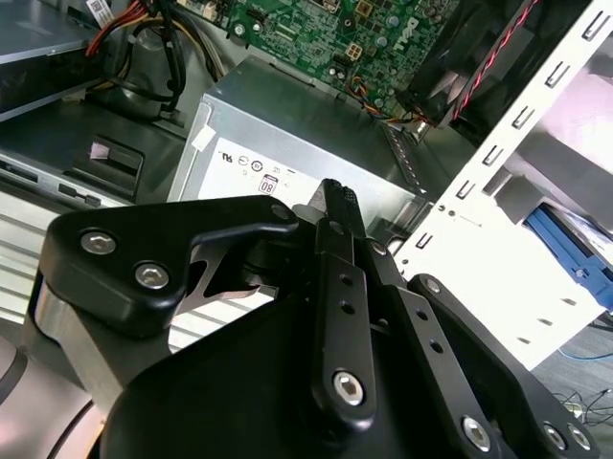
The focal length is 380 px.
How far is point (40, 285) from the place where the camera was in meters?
0.077

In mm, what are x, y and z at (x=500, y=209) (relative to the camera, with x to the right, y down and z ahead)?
(207, -19, 401)

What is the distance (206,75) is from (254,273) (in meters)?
0.274

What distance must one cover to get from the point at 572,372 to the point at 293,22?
82.84 inches

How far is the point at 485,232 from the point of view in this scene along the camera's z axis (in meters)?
0.420

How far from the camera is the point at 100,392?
68 mm

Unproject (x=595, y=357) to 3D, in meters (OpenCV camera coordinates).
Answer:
(1.311, 0.589, 1.697)

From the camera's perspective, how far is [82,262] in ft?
0.227

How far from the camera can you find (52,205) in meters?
0.221

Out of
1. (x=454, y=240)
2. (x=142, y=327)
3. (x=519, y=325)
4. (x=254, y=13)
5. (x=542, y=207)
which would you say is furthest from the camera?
(x=519, y=325)

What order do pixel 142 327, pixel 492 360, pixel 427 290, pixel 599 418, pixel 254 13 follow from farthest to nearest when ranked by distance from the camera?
pixel 599 418 > pixel 254 13 > pixel 427 290 > pixel 492 360 > pixel 142 327

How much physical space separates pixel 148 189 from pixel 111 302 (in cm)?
21.1

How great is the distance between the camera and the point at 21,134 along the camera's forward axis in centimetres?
24.9

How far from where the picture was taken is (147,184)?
0.878 feet

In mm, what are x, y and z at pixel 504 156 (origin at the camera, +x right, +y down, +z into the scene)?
(101, -36, 192)

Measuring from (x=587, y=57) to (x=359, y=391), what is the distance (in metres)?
0.186

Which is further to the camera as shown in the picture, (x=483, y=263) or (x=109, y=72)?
(x=483, y=263)

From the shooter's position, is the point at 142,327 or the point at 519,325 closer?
the point at 142,327

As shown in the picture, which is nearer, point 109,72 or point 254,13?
point 254,13

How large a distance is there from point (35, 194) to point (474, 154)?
247 millimetres

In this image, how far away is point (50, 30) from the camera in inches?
10.35

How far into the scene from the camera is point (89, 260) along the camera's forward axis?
0.070 meters

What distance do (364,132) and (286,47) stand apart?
9.9cm
